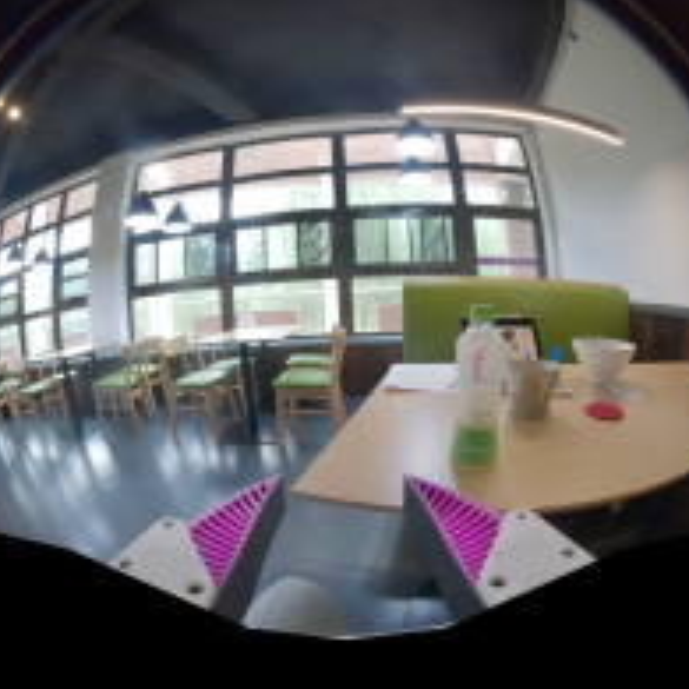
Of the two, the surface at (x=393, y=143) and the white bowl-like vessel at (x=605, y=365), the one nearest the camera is the white bowl-like vessel at (x=605, y=365).
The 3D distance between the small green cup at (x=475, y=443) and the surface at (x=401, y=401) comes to 0.29 m.
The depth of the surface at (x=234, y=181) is 3.11 m.
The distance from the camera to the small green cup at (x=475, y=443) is 0.33 m.
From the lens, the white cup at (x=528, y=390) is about 0.44 m away.
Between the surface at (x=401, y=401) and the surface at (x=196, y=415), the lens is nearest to the surface at (x=401, y=401).
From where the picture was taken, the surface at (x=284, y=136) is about 3.02 m away.
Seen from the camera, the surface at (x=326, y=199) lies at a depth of 3.19 m.
